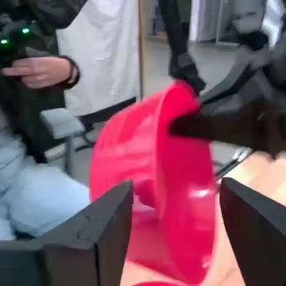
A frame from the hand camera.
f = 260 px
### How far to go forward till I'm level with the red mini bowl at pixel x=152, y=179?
1.2 centimeters forward.

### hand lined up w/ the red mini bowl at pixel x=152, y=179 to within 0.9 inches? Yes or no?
yes

